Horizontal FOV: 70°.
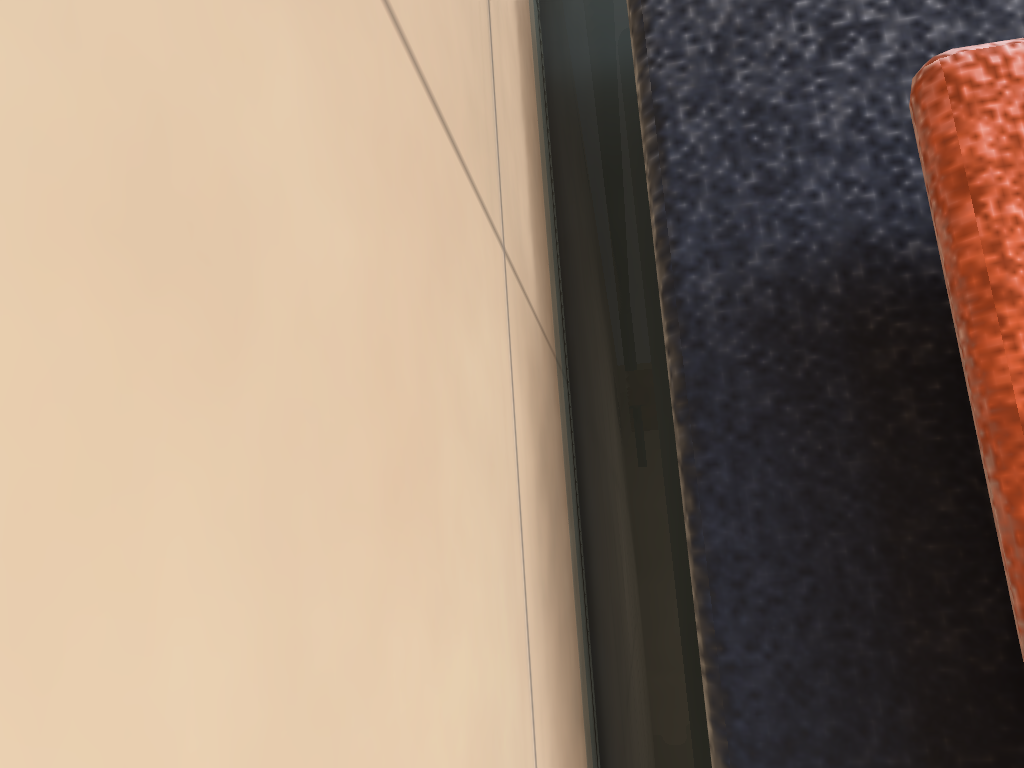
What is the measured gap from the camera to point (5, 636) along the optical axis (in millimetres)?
56

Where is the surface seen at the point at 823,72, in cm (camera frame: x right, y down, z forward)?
(16.5, -16.5, 38.7)

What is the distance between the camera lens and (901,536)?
333 mm

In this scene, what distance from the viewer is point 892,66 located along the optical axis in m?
0.381

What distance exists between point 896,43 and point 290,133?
1.259ft

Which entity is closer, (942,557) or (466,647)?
(466,647)

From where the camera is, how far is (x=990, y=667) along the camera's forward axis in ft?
1.038

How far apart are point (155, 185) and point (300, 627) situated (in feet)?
0.203

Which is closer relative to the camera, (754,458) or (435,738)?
(435,738)

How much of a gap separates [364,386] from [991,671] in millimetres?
320

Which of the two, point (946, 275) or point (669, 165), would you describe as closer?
point (946, 275)

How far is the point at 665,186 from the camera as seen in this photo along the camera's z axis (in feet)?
1.283

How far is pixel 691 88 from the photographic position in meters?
0.399

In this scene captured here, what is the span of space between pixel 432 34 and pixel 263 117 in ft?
0.450

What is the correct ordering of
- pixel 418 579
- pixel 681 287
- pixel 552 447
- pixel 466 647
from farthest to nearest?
pixel 552 447, pixel 681 287, pixel 466 647, pixel 418 579

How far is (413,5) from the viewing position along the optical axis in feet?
0.674

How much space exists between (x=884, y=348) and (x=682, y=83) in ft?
0.583

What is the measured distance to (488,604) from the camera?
0.739ft

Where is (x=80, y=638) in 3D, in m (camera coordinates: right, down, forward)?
(-0.038, 0.022, 0.064)

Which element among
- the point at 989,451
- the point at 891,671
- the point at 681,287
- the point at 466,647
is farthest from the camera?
the point at 681,287

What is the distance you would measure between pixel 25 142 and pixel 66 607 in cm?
4.0

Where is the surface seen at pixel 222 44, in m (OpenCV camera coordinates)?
(-0.039, -0.046, 0.098)

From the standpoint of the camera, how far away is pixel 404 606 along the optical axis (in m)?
0.148
